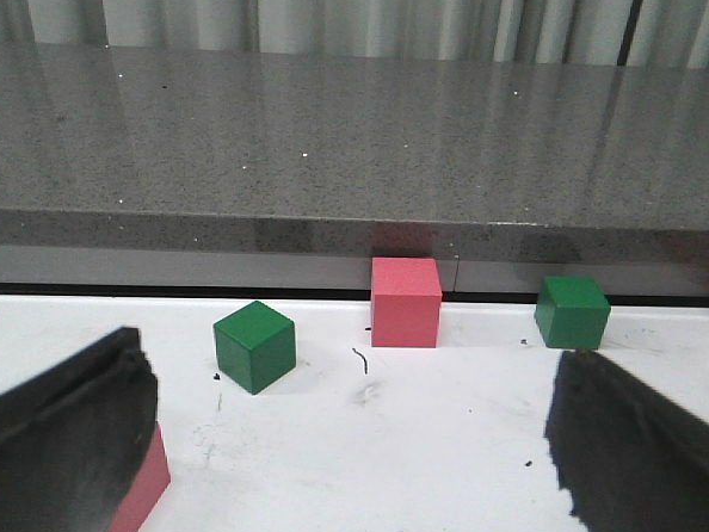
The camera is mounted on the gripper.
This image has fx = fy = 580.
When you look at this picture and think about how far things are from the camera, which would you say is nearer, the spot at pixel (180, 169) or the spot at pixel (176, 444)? spot at pixel (176, 444)
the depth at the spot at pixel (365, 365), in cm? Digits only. 51.4
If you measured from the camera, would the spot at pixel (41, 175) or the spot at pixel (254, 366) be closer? spot at pixel (254, 366)
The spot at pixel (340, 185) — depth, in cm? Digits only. 60.0
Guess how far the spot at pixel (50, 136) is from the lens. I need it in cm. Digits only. 68.6
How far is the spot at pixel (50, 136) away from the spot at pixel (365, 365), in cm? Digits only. 46.6
